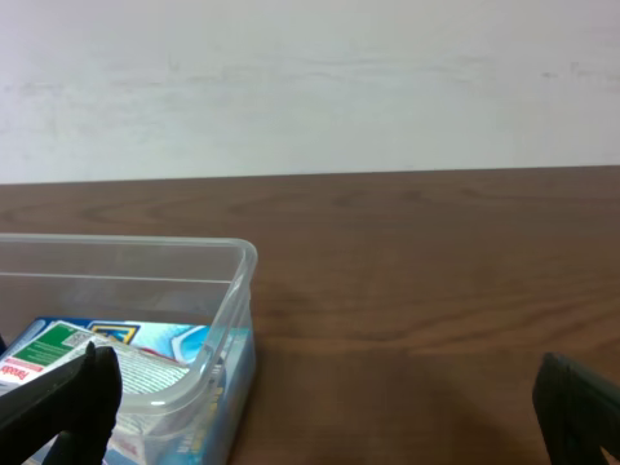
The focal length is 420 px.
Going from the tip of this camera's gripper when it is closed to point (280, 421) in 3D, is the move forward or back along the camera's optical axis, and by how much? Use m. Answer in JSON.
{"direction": "forward", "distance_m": 0.179}

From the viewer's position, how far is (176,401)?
0.179 metres

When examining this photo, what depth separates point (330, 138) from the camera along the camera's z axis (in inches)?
22.97

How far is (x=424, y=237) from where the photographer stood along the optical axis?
1.492ft

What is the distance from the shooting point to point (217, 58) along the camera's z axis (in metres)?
0.537

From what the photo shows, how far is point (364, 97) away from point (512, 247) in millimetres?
270

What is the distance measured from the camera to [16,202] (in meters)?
0.597

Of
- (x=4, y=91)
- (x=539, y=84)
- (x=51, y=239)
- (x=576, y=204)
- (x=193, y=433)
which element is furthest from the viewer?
(x=4, y=91)

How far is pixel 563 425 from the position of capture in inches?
3.26

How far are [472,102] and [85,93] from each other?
20.52 inches

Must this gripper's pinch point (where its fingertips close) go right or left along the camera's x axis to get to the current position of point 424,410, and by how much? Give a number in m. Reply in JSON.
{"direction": "right", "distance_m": 0.072}

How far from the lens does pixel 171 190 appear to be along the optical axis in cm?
59.7

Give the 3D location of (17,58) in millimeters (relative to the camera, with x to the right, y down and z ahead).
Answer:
(-381, -227, 558)

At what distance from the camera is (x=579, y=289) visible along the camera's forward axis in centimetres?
36.3

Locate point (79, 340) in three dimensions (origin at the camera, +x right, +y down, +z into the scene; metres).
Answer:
(-0.144, 0.068, 0.268)

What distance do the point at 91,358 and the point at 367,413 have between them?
0.225 meters

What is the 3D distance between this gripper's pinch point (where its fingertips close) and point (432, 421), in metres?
0.205

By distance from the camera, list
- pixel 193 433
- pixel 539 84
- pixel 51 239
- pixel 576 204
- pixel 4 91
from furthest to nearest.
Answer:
1. pixel 4 91
2. pixel 539 84
3. pixel 576 204
4. pixel 51 239
5. pixel 193 433

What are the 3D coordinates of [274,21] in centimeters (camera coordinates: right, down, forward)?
(-4.3, -25.8, 51.1)

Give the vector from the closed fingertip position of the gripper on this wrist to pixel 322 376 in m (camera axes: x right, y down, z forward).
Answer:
(0.006, 0.070, 0.208)

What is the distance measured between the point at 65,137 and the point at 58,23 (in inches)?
5.95

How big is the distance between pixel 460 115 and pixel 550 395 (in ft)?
1.762

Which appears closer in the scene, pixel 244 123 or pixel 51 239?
pixel 51 239

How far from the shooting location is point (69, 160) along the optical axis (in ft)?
2.051

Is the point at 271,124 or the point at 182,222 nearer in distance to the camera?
the point at 182,222

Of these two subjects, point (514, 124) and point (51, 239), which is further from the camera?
point (514, 124)

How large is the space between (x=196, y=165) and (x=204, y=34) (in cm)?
17.9
